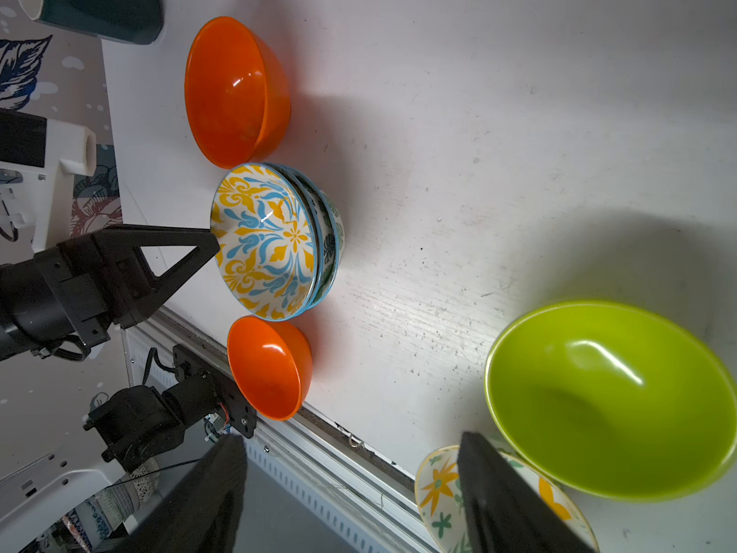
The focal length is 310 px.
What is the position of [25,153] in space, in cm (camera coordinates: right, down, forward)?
(-21.6, -7.2, 18.0)

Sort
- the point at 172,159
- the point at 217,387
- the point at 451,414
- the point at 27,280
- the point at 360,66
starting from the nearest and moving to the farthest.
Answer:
the point at 27,280 → the point at 360,66 → the point at 451,414 → the point at 172,159 → the point at 217,387

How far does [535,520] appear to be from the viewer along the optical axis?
6.6cm

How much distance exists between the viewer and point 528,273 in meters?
0.229

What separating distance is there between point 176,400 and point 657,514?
50.4 centimetres

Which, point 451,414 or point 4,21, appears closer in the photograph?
point 451,414

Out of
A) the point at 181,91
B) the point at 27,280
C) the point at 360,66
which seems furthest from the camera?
the point at 181,91

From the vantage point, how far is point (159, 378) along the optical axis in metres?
0.542

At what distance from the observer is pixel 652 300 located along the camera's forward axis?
0.200 metres

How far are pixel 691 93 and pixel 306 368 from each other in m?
0.323

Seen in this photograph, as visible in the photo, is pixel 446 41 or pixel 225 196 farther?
pixel 225 196

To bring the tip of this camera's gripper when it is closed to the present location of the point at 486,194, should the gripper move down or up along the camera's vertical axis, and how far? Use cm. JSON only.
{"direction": "up", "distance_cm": 10.5}

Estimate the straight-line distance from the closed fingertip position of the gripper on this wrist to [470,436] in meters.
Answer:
0.036

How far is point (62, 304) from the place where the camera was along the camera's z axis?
0.179 metres

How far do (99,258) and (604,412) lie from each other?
1.139 feet

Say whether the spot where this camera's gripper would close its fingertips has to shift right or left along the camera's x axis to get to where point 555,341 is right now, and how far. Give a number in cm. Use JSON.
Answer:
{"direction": "right", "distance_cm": 13.0}

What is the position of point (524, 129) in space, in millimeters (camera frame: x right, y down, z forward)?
(102, -90, 210)

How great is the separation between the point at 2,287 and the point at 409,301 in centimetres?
28.4

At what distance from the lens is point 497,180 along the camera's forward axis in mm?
225

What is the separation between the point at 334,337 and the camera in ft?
1.092

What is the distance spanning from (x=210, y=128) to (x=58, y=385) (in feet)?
1.989

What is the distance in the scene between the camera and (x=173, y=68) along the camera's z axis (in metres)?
0.362

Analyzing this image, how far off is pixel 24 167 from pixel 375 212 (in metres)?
0.242

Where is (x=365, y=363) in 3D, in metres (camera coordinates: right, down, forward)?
(-0.003, 0.084, 0.320)

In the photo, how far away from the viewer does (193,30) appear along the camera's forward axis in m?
0.333

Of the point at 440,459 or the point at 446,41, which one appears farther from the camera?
the point at 440,459

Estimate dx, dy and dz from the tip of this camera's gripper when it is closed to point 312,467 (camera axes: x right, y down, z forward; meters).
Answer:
(-0.068, 0.179, 0.302)
